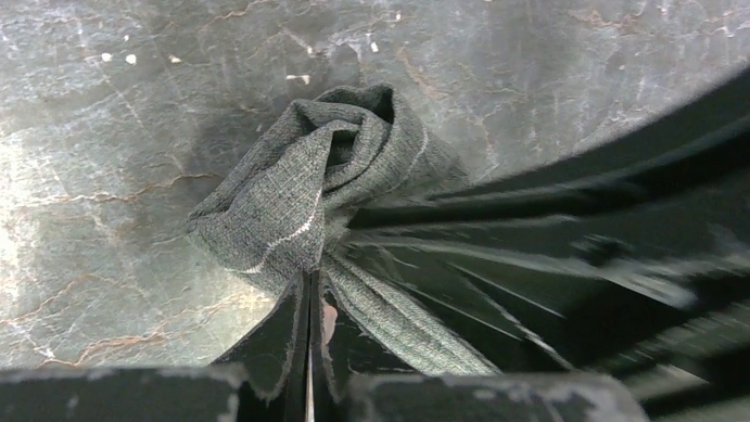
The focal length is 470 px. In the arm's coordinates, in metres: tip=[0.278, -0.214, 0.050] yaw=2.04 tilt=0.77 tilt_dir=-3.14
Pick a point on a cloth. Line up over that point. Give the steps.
Cloth: at (348, 153)
Where the gripper would land: (270, 252)
Gap right in the picture ≈ 0.017 m
Gap up in the picture ≈ 0.040 m
Picture right, in the arm's axes = (cos(yaw), sin(yaw)) = (cos(2.04), sin(2.04)) = (-0.452, 0.892)
Picture up, in the arm's axes = (-sin(yaw), cos(yaw)) = (-0.892, -0.452)
Move = gap right · picture right + gap up · picture up = 0.017 · (-0.452, 0.892) + 0.040 · (-0.892, -0.452) = (-0.043, -0.003) m
Goal = tip + move = (0.278, -0.214) + (-0.043, -0.003) = (0.235, -0.217) m
Length of the move = √((-0.043)² + (-0.003)²) = 0.043 m
Lined up to begin with (within 0.02 m)? 0.043 ≥ 0.02, so no
